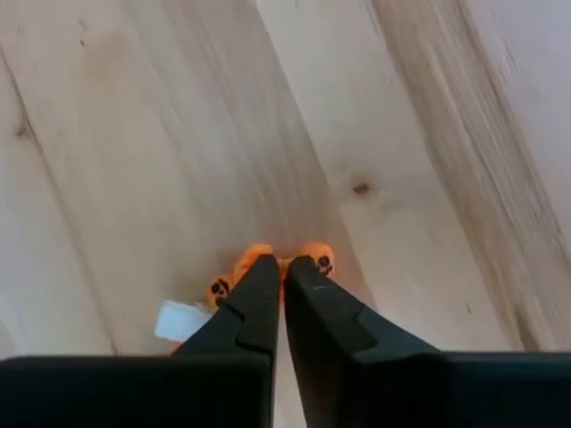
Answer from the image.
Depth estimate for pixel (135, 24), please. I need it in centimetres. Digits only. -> 12.2
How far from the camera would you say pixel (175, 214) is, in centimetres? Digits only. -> 12.9
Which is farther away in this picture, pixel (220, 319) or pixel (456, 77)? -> pixel (456, 77)
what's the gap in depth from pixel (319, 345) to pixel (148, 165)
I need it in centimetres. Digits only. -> 5.4
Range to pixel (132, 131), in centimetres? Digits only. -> 12.6
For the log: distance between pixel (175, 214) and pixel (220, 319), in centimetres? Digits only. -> 6.8
